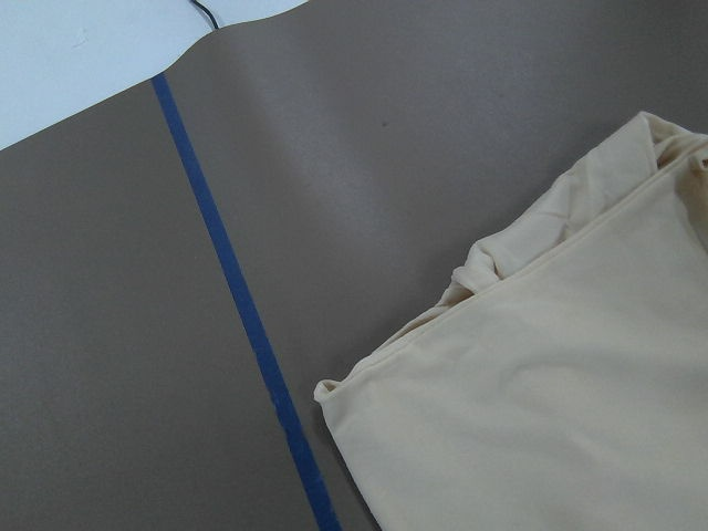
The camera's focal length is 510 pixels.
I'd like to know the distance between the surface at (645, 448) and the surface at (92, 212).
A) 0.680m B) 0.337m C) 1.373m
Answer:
B) 0.337m
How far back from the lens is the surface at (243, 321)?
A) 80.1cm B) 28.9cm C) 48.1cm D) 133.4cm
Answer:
B) 28.9cm
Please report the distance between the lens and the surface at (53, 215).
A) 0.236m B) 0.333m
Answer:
B) 0.333m
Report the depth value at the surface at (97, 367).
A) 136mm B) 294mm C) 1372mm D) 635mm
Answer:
B) 294mm
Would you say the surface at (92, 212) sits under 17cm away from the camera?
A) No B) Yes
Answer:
A) No
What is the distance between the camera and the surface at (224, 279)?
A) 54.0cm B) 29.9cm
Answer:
B) 29.9cm
